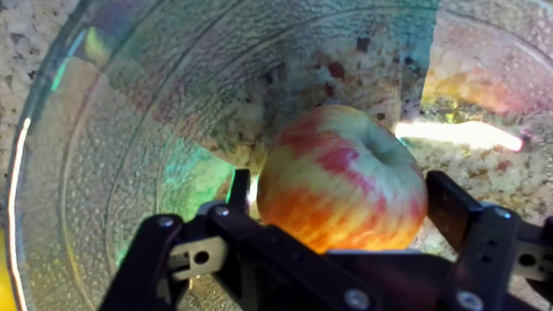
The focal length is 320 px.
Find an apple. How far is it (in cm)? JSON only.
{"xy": [337, 190], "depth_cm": 12.5}
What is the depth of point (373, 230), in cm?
12.5
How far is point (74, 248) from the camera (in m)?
0.139
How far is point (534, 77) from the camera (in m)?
0.186
